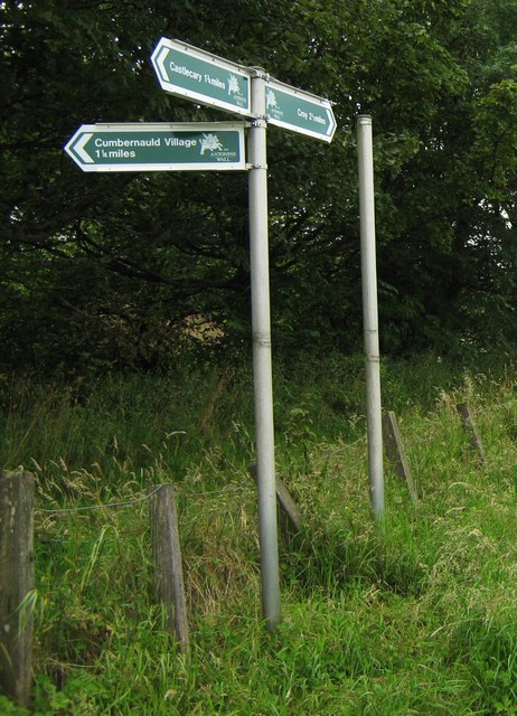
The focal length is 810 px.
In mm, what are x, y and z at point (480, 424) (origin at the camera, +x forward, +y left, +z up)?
(7613, -2078, -623)

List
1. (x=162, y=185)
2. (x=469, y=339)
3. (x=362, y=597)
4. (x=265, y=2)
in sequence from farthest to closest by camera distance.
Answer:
(x=469, y=339)
(x=162, y=185)
(x=265, y=2)
(x=362, y=597)

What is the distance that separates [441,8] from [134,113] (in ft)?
19.0

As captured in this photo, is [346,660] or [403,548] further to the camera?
[403,548]

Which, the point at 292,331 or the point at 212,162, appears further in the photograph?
the point at 292,331

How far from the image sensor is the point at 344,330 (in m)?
13.2

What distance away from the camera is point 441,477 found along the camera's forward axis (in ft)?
19.9

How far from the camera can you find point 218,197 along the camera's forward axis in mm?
10586

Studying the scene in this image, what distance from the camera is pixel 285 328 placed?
11781 mm

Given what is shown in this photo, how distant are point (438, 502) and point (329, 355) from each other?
639cm

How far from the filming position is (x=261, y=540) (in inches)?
145

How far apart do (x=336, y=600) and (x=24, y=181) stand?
6804 millimetres

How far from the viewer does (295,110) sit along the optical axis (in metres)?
4.03

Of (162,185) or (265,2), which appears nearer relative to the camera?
(265,2)

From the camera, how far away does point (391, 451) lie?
18.6 ft

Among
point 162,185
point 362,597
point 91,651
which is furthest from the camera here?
point 162,185

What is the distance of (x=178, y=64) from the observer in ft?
11.3

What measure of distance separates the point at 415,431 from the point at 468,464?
722 millimetres

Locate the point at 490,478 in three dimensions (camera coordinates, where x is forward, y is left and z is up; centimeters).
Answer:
(621, -177, -92)

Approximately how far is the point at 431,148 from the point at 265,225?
9.79m

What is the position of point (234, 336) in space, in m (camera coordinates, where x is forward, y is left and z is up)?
(11.13, 0.33, 0.30)

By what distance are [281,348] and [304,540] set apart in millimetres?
7122

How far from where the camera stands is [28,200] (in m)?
8.71
